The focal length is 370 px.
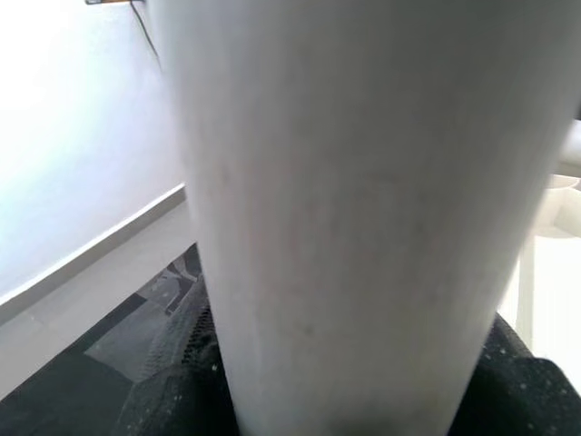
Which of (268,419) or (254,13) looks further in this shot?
(268,419)

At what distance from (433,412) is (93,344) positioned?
0.241 meters

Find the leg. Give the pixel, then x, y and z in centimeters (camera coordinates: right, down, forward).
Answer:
(346, 210), at (0.7, -0.1, 4.9)

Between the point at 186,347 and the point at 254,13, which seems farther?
the point at 186,347

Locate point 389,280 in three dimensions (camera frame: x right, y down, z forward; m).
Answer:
(0.014, 0.009, 0.053)

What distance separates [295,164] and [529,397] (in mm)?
54

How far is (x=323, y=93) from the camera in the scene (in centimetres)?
4.3

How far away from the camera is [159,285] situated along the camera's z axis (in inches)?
11.18

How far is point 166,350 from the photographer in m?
0.063

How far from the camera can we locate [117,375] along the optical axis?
8.64 inches

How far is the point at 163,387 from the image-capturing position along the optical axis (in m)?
0.058

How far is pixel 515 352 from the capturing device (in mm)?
64

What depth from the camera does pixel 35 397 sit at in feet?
0.689

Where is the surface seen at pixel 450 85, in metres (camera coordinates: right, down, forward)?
(0.018, -0.015, 0.041)

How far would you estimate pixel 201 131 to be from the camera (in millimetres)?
48

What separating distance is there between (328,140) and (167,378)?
0.150 ft

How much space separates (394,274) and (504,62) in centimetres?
3.0
